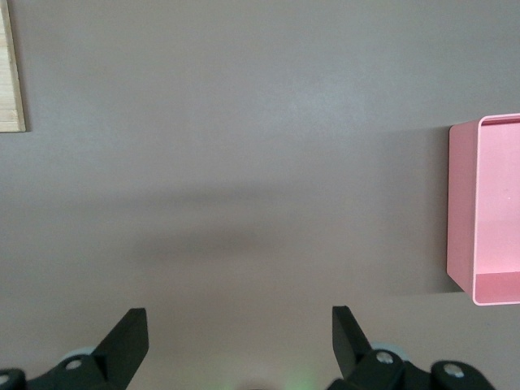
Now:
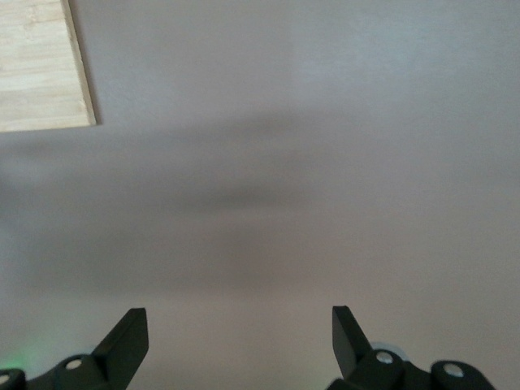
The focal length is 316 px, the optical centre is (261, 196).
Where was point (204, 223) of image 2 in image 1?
[114, 217]
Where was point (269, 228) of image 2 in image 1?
[168, 221]
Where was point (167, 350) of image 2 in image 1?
[72, 343]
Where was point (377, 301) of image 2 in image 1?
[255, 283]
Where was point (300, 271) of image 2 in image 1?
[193, 258]
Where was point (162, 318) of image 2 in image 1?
[70, 309]
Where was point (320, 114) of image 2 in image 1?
[206, 132]
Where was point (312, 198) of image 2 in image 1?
[201, 196]
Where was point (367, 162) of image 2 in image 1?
[241, 168]
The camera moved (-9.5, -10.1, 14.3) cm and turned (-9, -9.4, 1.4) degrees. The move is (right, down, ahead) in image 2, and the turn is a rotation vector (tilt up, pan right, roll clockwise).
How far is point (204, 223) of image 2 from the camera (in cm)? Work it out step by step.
Same point in image 1: (114, 217)
Lens distortion: small
Corrected for the turn = (114, 217) rotated by (9, 9.4, -1.4) degrees = (173, 170)
Parallax in y = 170 - 223 = -53 px
Pixels from centre = 170 - 196 = -26 px
Depth = (focal length * move down - pixels from centre * move ahead) / parallax = (316 * (-10.1) - (-26) * 14.3) / (-53) = (-3191.6 - (-371.8)) / (-53) = -2819.8 / (-53) = 53.2 cm
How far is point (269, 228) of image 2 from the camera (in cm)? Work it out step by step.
Same point in image 1: (168, 221)
Lens distortion: small
Corrected for the turn = (168, 221) rotated by (9, 9.4, -1.4) degrees = (222, 173)
Parallax in y = 173 - 228 = -55 px
Pixels from centre = 173 - 196 = -23 px
Depth = (focal length * move down - pixels from centre * move ahead) / parallax = (316 * (-10.1) - (-23) * 14.3) / (-55) = (-3191.6 - (-328.9)) / (-55) = -2862.7 / (-55) = 52.0 cm
